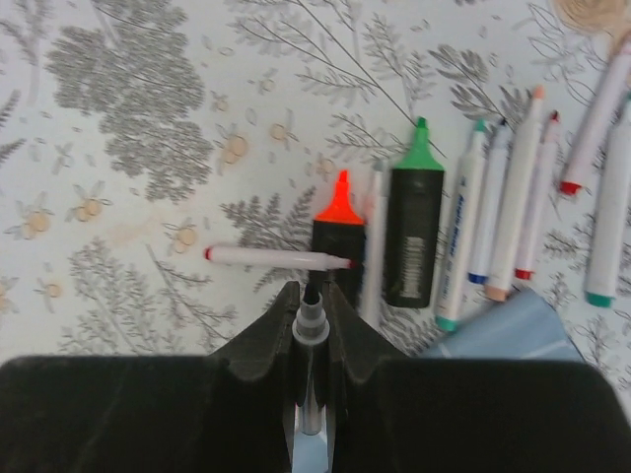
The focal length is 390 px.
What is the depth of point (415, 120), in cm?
20.7
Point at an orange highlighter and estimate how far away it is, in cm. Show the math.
Position in the image: (338, 236)
Opposite edges: (311, 236), (364, 239)
Size in the image = sqrt((364 - 311)^2 + (239 - 236)^2) = 53 px
Actual size: about 2.7 cm
Distance = focal length * actual size / size in the image = 390 * 2.7 / 53 = 19.9 cm
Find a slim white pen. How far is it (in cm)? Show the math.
Position in the image: (528, 132)
Opposite edges: (494, 300), (538, 85)
Size in the image = sqrt((538 - 494)^2 + (300 - 85)^2) = 219 px
Actual size: about 11.3 cm
Distance = focal length * actual size / size in the image = 390 * 11.3 / 219 = 20.1 cm
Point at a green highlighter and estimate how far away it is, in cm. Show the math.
Position in the image: (417, 177)
Opposite edges: (405, 306), (423, 118)
Size in the image = sqrt((423 - 405)^2 + (306 - 118)^2) = 189 px
Actual size: about 9.8 cm
Distance = focal length * actual size / size in the image = 390 * 9.8 / 189 = 20.2 cm
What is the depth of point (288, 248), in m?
0.219
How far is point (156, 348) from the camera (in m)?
0.232
